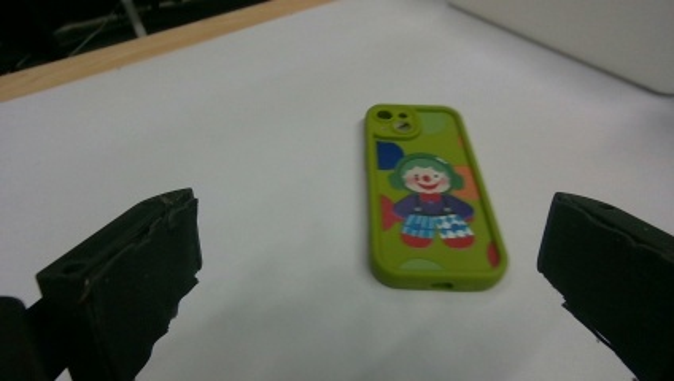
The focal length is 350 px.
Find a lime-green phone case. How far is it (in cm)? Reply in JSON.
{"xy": [436, 242], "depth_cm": 19.5}
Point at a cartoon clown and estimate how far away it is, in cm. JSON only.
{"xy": [431, 213], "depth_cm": 20.8}
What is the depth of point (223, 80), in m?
0.32
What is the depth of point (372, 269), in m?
0.19
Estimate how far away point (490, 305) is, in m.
0.18
